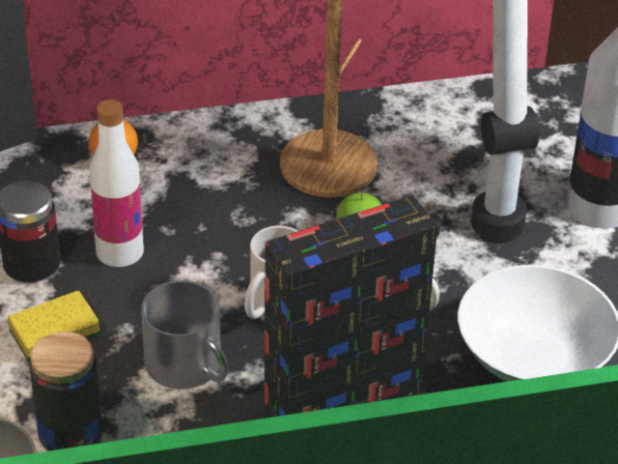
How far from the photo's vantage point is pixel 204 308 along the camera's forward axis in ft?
6.77

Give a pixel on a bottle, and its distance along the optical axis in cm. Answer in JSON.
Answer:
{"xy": [115, 191], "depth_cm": 210.4}

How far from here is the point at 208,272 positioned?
218.6 cm

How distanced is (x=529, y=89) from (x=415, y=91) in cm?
16.2

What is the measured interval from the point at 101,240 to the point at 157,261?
0.08 meters

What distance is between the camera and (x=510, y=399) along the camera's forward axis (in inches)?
68.41

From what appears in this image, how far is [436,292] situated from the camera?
207.9 centimetres

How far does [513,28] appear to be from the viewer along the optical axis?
207.2cm

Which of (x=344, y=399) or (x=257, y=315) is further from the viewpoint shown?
(x=257, y=315)

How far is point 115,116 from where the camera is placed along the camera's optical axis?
2047 mm

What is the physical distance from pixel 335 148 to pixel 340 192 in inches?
2.56

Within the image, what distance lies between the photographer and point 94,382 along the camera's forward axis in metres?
1.91

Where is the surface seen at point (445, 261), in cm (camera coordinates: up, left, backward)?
(-3.7, -17.3, -221.0)

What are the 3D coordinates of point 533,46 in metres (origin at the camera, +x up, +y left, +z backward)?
(0.298, -0.362, -2.810)

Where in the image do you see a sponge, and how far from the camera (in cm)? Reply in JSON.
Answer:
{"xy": [53, 320], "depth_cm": 208.3}

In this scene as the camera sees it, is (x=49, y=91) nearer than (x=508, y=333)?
No

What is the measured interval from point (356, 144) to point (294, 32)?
392 millimetres

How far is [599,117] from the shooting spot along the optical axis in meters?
2.15

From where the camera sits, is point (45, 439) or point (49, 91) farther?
point (49, 91)
